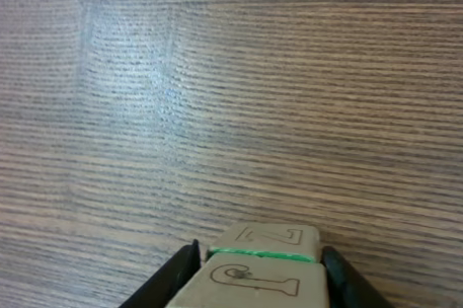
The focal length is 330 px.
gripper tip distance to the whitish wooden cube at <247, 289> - 2.6 cm
